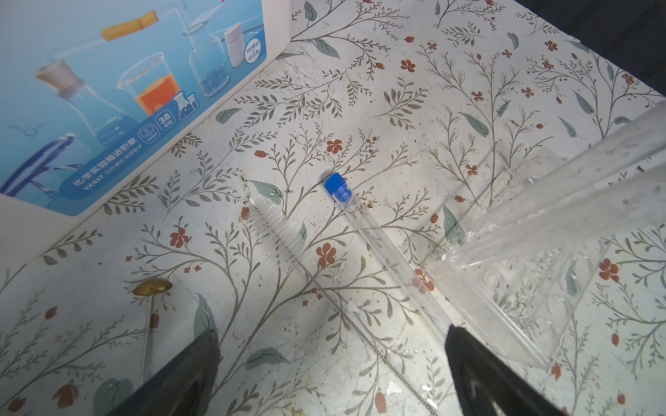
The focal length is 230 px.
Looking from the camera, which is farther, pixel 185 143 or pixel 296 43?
pixel 296 43

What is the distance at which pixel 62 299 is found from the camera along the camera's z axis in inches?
5.84

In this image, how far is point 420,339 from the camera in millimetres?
163

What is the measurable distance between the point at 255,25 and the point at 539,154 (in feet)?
0.914

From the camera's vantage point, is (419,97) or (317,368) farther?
(419,97)

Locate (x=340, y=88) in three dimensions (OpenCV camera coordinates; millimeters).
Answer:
(7, -109, 230)

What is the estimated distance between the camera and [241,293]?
161 mm

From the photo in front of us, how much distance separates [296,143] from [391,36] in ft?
0.560

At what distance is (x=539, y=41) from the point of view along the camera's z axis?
28.8cm

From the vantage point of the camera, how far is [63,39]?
0.321 ft

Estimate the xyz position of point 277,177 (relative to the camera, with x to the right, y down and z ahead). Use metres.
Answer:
(-0.046, -0.023, 0.192)

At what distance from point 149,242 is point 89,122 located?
77 mm

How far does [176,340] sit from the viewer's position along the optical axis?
0.484 feet

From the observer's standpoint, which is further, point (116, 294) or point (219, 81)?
point (219, 81)

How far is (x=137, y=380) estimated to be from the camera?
139 mm

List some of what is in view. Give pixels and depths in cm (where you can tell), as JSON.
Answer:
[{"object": "wire brush rod", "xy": [278, 231]}, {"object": "blue-capped test tube", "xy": [375, 244], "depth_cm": 17.8}, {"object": "brass-headed rod", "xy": [152, 288], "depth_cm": 14.9}]

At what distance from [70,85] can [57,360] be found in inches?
5.76

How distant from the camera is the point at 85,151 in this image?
13.1 centimetres
